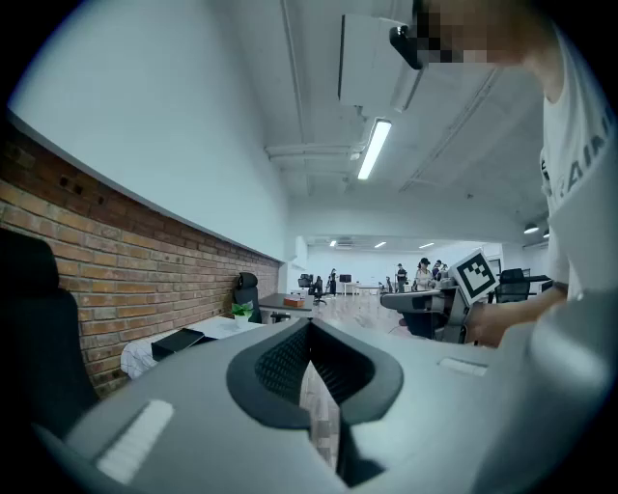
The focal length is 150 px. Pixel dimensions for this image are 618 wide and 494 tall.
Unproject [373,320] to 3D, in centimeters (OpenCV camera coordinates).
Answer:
(178.5, 205.8, 357.5)

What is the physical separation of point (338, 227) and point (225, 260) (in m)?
2.689

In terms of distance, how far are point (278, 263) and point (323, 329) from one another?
3221mm

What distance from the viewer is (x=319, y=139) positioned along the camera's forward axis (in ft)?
6.764

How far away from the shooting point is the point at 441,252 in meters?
5.119

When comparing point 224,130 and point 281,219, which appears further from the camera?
point 281,219

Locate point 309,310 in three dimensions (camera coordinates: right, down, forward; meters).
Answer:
(0.012, 0.802, 1.740)

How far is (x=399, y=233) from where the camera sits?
332.6 centimetres

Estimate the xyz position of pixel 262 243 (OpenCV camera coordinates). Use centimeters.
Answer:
(-62.3, -3.9, 190.4)

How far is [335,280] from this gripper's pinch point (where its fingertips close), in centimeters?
614.9

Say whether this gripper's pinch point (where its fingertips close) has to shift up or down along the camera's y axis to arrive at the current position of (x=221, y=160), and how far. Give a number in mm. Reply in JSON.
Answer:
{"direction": "up", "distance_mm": 713}

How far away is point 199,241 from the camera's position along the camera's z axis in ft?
3.072

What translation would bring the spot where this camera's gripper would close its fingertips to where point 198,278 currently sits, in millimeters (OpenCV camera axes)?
(-825, 184, 809)

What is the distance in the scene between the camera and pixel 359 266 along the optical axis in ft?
19.642

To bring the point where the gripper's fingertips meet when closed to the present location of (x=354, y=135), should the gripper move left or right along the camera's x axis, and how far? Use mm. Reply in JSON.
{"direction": "right", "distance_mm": 717}

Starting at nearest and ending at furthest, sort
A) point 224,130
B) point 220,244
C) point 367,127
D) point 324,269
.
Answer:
1. point 224,130
2. point 220,244
3. point 367,127
4. point 324,269

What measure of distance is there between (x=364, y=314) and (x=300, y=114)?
16.493 ft

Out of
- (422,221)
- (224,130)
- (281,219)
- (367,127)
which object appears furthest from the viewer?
(422,221)

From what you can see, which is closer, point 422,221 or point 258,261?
point 258,261

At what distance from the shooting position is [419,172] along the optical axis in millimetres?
2584

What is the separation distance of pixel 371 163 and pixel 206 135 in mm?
2292

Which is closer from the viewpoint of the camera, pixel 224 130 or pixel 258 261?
pixel 224 130

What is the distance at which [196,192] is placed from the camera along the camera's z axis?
730mm

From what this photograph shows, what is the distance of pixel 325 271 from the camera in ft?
19.777

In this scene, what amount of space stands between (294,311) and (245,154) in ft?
6.086

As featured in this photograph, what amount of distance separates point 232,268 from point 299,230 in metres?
2.221

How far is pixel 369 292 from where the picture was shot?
5.872 m
